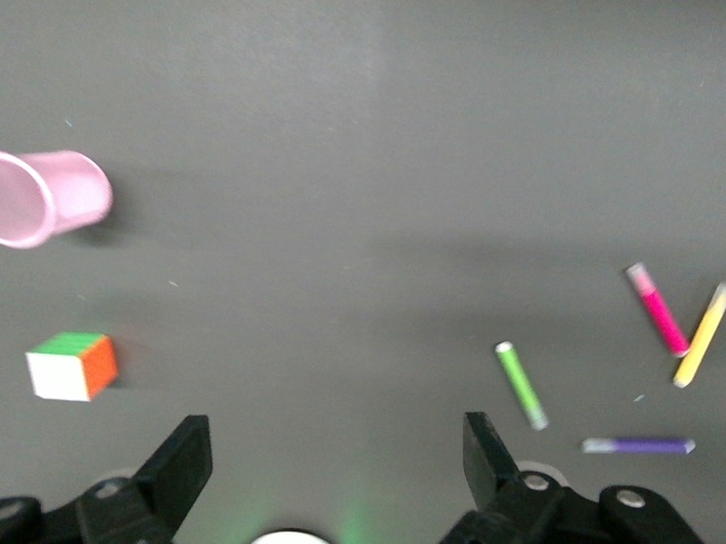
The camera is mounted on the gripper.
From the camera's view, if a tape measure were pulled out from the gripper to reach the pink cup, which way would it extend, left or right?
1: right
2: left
2
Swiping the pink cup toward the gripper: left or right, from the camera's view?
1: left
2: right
2
